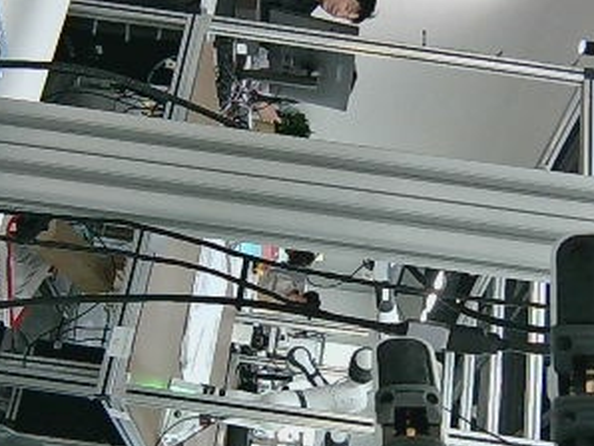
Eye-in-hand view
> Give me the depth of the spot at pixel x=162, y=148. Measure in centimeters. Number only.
54.3
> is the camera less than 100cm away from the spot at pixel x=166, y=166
yes
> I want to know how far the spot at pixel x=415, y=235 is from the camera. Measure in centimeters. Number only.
52.9
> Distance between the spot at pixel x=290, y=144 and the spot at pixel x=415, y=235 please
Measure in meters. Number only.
0.091
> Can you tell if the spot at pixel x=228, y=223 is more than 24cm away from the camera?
yes
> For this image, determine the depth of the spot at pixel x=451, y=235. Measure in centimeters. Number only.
52.8
